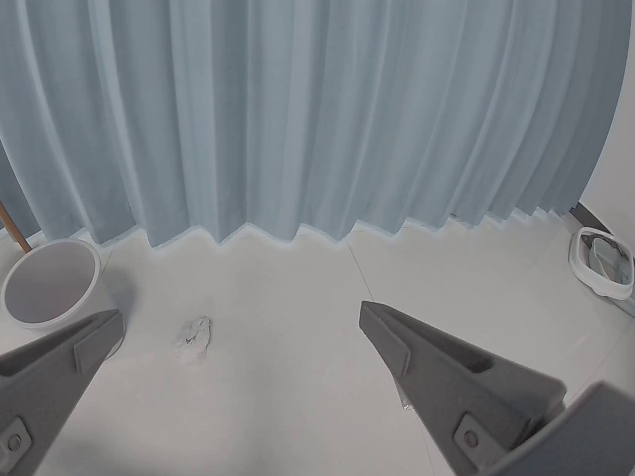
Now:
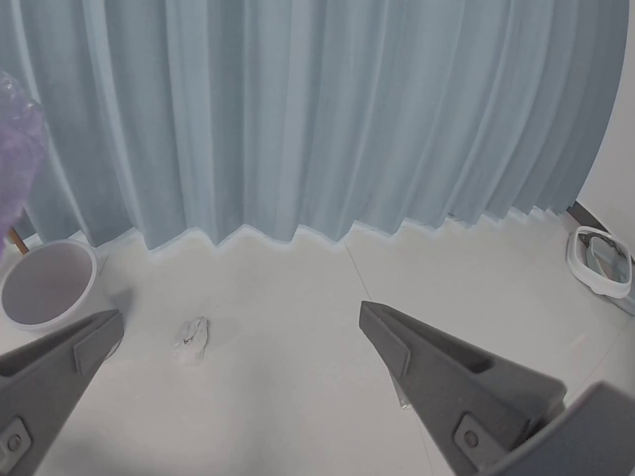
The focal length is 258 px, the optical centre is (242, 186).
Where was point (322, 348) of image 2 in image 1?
[323, 347]
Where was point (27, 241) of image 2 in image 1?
[30, 239]
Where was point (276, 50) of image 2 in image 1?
[280, 50]
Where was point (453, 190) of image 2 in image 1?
[456, 191]
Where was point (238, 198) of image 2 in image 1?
[241, 197]
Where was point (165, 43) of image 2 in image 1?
[169, 42]
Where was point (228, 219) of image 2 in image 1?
[231, 217]
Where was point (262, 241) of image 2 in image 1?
[264, 239]
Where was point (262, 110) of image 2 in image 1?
[266, 109]
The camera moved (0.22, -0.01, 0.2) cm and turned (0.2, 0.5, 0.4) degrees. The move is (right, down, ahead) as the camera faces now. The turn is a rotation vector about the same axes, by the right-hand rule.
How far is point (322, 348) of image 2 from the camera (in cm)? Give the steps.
In image 1: (323, 347)
Lens distortion: too large to triangulate
Estimated depth ≈ 51.9 cm
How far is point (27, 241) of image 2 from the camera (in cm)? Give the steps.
In image 1: (30, 239)
Lens distortion: too large to triangulate
Estimated depth ≈ 79.5 cm
